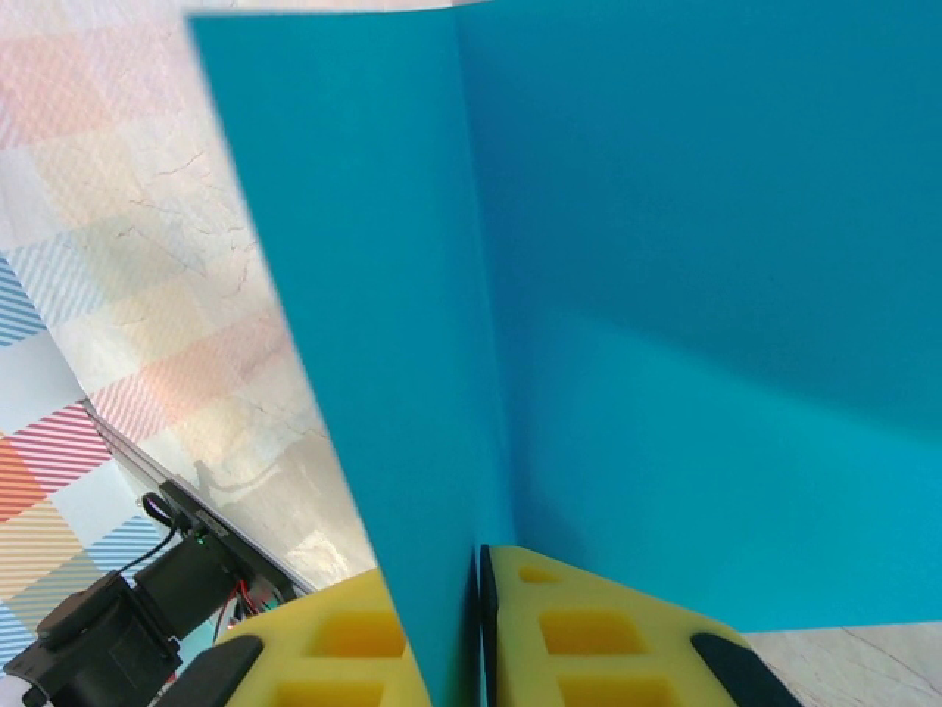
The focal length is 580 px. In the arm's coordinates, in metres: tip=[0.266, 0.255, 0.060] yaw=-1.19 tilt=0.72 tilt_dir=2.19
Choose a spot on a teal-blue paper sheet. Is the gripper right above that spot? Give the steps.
Teal-blue paper sheet: pixel (604, 254)
Where the gripper would land: (608, 429)
Offset right in the picture: about -0.008 m
Offset up in the picture: about 0.037 m
Picture right, in the arm's axes = (cos(yaw), sin(yaw)) = (cos(-1.19), sin(-1.19)) = (0.372, -0.928)
Picture up, in the arm's axes = (-sin(yaw), cos(yaw)) = (0.928, 0.372)
Move = offset right * picture right + offset up * picture up = -0.008 * (0.372, -0.928) + 0.037 * (0.928, 0.372) = (0.031, 0.021) m
Goal = tip + move = (0.266, 0.255) + (0.031, 0.021) = (0.297, 0.276) m
Distance to move = sqrt(0.031^2 + 0.021^2) = 0.037 m
Lined up (within 0.02 m)? 0.037 >= 0.02, so no
